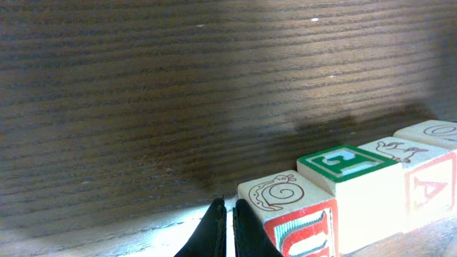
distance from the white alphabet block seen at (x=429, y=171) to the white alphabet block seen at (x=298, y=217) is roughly 6.4 cm
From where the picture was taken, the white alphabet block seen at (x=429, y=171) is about 9.8 cm away.
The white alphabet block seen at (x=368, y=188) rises 2.9 cm from the work surface.
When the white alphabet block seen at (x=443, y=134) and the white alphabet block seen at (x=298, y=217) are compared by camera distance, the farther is the white alphabet block seen at (x=443, y=134).
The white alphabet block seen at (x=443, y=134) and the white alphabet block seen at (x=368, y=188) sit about 6.1 cm from each other.
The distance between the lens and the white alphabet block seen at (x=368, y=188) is 8.8 cm.
